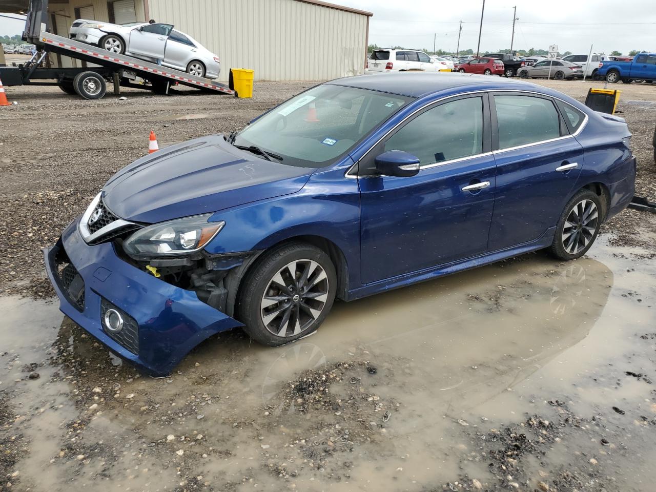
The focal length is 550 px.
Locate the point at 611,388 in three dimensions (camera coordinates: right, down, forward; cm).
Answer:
(170, 85, 331)

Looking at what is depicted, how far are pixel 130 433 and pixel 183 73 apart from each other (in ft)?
49.4

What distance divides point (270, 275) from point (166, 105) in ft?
41.2

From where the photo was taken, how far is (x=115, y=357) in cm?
338

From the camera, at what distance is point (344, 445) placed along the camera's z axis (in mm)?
2736

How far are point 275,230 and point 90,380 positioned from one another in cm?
136

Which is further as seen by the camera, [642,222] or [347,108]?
[642,222]

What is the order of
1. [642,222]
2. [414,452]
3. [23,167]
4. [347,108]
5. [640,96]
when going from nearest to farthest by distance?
1. [414,452]
2. [347,108]
3. [642,222]
4. [23,167]
5. [640,96]

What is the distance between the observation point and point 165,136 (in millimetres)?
10281

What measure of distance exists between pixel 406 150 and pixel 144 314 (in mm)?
2019

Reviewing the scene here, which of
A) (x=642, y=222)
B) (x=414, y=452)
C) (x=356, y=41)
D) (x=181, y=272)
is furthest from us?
(x=356, y=41)

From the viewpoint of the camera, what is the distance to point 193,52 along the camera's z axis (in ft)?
55.7

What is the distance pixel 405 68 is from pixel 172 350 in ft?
83.4

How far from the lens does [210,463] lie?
102 inches

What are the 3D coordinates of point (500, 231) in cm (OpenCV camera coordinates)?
(136, -11, 435)

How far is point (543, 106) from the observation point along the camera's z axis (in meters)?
4.64

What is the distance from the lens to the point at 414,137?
12.6 feet

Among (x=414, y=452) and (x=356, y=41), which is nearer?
(x=414, y=452)

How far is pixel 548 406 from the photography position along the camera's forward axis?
123 inches

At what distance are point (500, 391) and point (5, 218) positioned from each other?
16.3 feet

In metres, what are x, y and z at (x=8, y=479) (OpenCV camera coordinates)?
(-1.42, 1.04, 2.45)

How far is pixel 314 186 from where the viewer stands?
3.42 m

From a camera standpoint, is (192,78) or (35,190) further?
(192,78)
